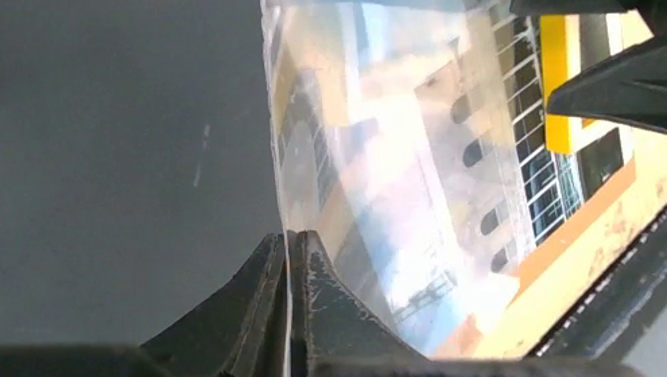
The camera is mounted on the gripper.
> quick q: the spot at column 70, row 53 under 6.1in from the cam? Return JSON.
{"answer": false}
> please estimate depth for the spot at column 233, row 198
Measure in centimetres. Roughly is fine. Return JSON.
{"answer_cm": 25}
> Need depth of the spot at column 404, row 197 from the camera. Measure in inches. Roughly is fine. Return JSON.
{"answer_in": 14}
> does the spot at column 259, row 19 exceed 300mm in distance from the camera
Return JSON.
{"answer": false}
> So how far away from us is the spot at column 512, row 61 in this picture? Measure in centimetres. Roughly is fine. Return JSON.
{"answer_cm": 39}
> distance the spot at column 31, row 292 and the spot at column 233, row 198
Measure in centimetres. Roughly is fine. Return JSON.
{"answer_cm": 8}
